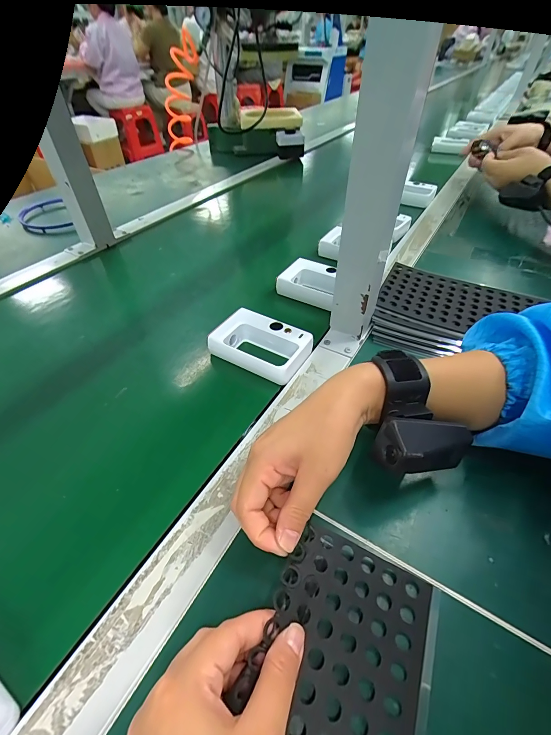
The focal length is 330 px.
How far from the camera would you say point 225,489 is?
255 millimetres

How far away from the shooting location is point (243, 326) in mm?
364

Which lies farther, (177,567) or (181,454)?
(181,454)

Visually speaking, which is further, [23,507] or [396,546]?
[23,507]

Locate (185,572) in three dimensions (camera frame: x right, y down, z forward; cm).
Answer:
(-5.9, 13.3, 21.6)

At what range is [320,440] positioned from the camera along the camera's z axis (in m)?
0.21

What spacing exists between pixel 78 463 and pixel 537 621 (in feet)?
1.52

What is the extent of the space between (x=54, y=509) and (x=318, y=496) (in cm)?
35.0

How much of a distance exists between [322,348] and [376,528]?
18.6 cm

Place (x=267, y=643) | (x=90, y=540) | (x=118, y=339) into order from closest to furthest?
(x=267, y=643) → (x=90, y=540) → (x=118, y=339)

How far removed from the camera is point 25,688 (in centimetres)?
28.9

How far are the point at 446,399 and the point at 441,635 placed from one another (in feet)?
0.49

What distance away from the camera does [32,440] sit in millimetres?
419

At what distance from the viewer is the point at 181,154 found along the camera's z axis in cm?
84.6

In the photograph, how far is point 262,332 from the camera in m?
0.36

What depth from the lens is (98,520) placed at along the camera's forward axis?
0.40 meters

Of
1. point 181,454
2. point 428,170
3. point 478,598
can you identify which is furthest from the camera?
point 428,170

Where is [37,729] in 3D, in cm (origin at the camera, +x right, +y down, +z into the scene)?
(-12.0, 18.1, 16.7)

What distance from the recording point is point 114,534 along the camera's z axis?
1.306ft

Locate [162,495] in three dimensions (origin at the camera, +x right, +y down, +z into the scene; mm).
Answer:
(-147, 166, 432)

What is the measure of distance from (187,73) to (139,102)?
138.0cm

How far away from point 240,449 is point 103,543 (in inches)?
9.71
